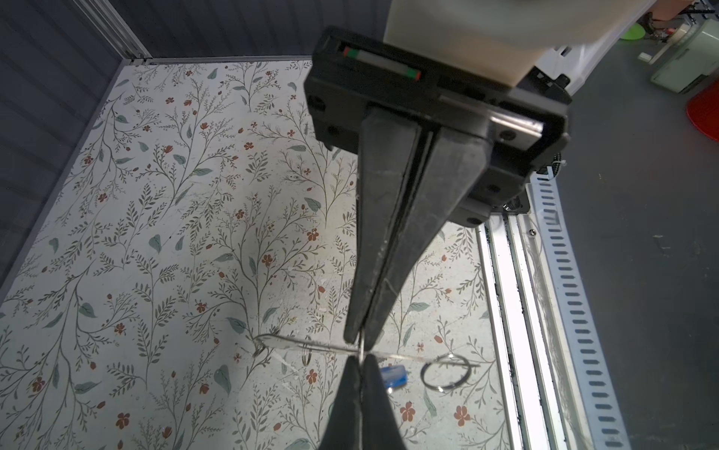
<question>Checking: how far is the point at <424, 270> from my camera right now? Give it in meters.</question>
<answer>0.364 meters</answer>
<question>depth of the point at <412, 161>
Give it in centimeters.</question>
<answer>9.5 centimeters</answer>
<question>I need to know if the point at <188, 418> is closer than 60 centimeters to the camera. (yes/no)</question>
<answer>yes</answer>
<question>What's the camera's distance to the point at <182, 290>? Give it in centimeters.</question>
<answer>36.8 centimeters</answer>
